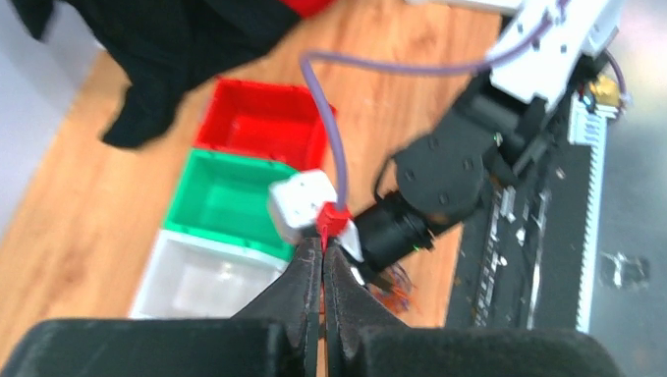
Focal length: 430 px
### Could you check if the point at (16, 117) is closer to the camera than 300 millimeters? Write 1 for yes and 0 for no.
0

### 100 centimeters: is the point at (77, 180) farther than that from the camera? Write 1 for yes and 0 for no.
0

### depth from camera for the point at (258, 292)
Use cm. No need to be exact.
59 centimeters.

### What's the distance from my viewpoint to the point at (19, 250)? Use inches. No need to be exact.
26 inches.

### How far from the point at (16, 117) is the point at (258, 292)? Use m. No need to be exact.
0.48 meters.

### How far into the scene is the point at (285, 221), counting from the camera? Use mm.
299 millimeters.

